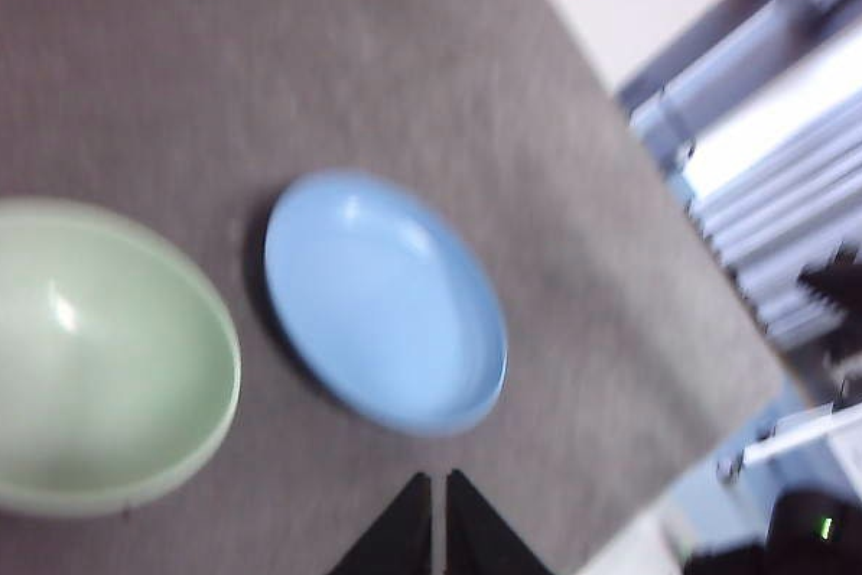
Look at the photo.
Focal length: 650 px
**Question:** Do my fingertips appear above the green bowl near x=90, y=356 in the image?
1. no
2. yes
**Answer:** 1.

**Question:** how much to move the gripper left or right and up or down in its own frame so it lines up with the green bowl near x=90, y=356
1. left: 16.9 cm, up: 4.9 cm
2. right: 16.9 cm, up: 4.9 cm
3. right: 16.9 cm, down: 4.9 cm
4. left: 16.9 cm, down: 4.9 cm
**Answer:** 4.

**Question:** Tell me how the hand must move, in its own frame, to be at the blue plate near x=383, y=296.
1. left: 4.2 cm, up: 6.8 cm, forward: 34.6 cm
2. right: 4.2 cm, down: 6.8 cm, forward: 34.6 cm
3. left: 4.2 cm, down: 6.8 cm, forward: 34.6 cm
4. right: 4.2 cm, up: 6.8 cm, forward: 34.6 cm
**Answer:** 3.

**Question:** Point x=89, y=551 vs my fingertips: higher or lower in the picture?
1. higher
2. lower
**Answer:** 2.

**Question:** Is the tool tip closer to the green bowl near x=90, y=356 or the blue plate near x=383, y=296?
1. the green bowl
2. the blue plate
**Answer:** 1.

